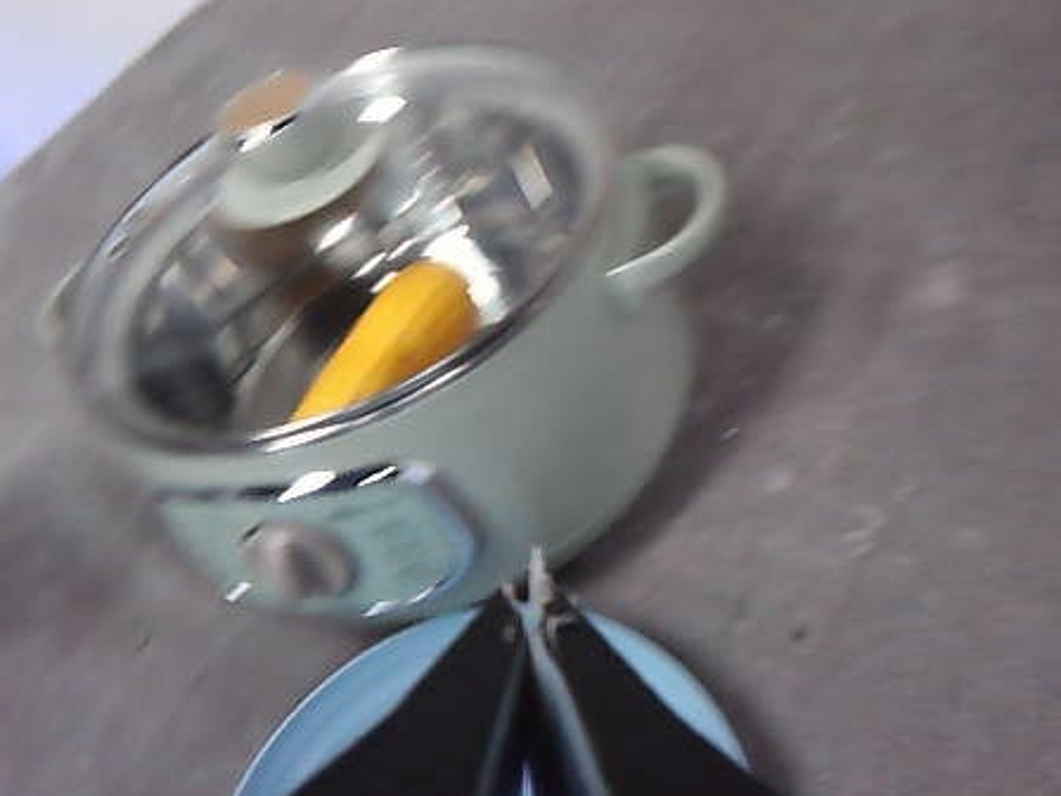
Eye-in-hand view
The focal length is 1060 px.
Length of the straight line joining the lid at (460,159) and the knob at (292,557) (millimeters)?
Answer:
Estimated: 216 millimeters.
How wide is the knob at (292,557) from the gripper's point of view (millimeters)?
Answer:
Looks like 41 millimeters.
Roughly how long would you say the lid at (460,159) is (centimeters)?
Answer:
Approximately 23.2 centimeters.
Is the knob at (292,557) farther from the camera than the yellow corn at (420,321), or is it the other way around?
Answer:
The farther one is the yellow corn.
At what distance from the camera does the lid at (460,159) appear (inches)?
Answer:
About 19.8 inches from the camera.
